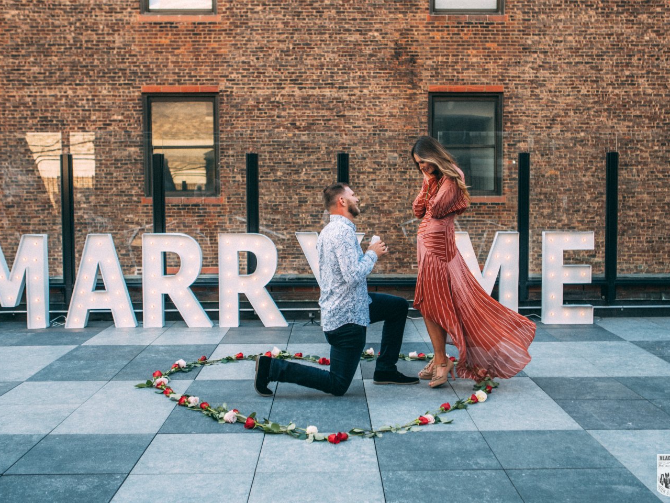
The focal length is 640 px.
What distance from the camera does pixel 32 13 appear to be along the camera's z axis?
39.6ft

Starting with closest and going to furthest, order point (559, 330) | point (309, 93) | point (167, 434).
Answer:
point (167, 434) < point (559, 330) < point (309, 93)

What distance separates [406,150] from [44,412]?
5.98m

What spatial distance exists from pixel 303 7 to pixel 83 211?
6.00 meters

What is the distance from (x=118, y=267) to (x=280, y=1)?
6727 mm

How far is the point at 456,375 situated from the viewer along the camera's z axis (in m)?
5.64

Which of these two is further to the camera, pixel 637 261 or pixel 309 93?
pixel 309 93

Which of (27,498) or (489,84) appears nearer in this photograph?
(27,498)

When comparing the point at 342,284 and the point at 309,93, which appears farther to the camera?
the point at 309,93

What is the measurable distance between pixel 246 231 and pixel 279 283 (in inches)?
33.1

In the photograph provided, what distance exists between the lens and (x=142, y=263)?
804cm

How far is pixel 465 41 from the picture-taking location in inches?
486

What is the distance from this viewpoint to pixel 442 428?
4.30m

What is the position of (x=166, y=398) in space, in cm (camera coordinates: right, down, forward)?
(-132, 115, 503)

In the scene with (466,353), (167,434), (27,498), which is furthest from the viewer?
(466,353)

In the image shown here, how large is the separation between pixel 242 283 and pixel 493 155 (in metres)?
4.00

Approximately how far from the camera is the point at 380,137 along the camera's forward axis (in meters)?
8.98

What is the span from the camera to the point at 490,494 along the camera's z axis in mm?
3289

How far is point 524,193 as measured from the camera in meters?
8.80

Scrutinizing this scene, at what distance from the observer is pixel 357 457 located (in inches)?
149

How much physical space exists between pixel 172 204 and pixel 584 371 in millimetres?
6050

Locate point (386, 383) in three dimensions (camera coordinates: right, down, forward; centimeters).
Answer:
(43, 111, 540)

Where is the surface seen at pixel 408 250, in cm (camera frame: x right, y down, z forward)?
(100, -1, 887)
